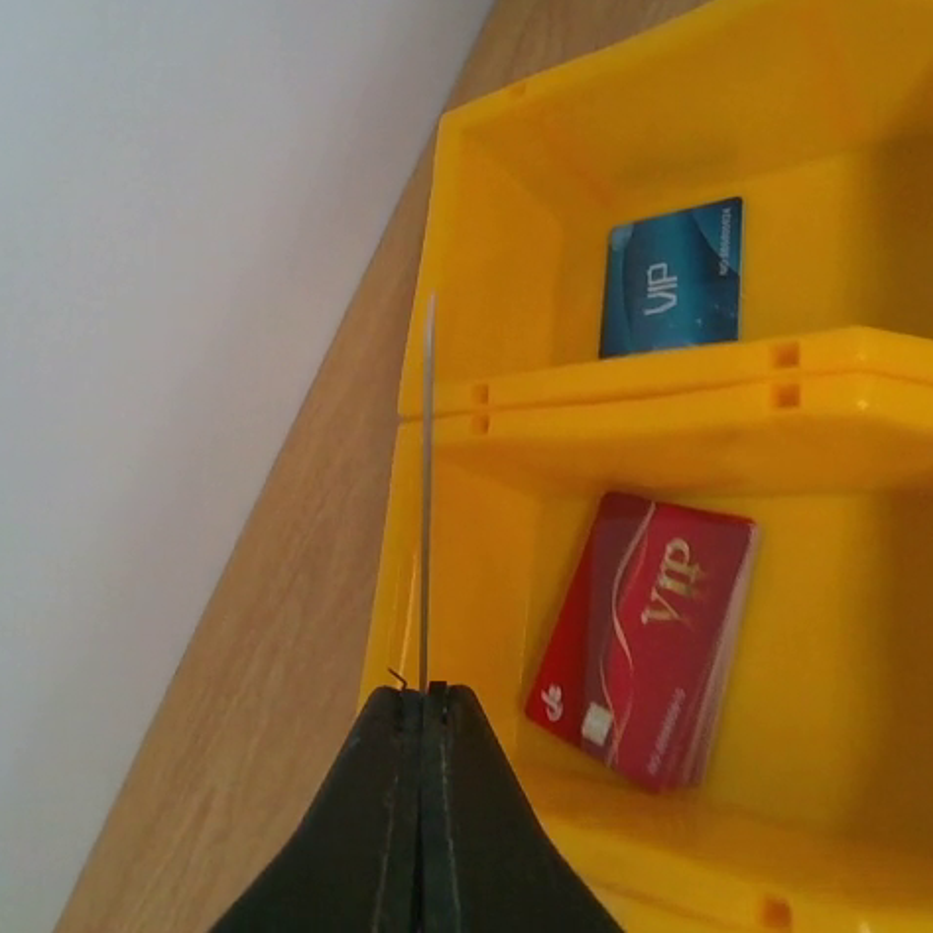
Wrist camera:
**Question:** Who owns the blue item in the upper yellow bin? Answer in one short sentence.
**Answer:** I can't tell from the photo who owns it.

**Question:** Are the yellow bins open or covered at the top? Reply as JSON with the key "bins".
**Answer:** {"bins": "open"}

**Question:** If you want to line up with the red card seen at (x=644, y=634), is it a left or a right move?
**Answer:** right

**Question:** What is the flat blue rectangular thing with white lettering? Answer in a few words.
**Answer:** A blue VIP card

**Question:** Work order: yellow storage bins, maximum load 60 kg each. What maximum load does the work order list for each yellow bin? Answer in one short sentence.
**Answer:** The work order lists a maximum load of 60 kg for each bin.

**Question:** What vertical jog, in the end effector's frame, puts the fingertips in line with the blue card seen at (x=674, y=280)?
**Answer:** up by 0.2 inches

